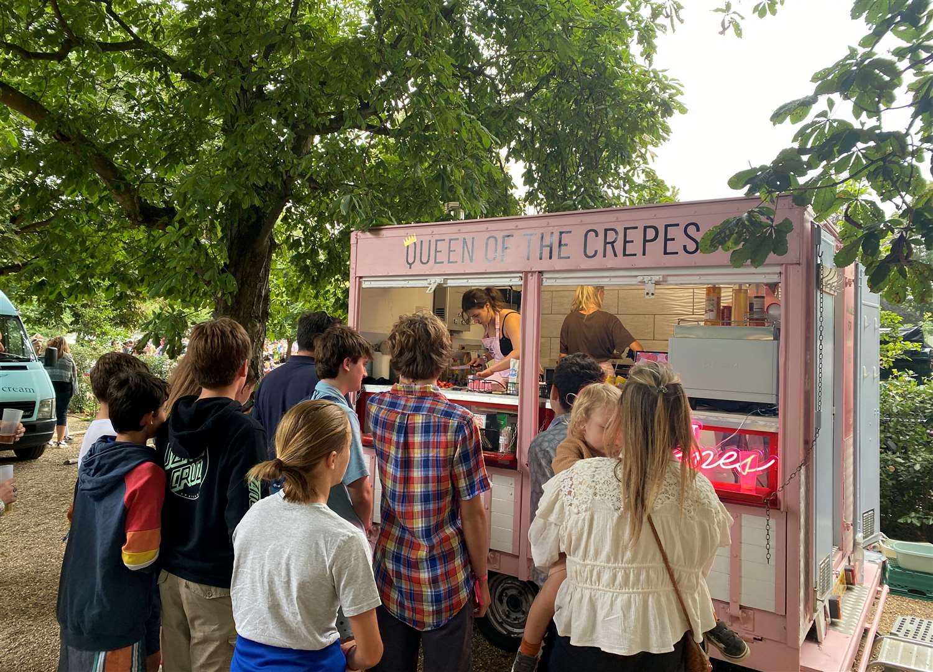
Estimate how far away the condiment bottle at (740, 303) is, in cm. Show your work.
Edge pixels: (740, 285), (739, 326)
Real size: about 29.3 cm
Size in the image = sqrt((740 - 739)^2 + (326 - 285)^2) = 41 px
Focal length: about 670 px
Distance from the camera = focal length * real size / size in the image = 670 * 29.3 / 41 = 478.8 cm
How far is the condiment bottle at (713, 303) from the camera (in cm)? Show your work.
Edge pixels: (714, 285), (712, 324)
Real size: about 28.7 cm
Size in the image = sqrt((714 - 712)^2 + (324 - 285)^2) = 39 px
Distance from the camera = focal length * real size / size in the image = 670 * 28.7 / 39 = 493.1 cm
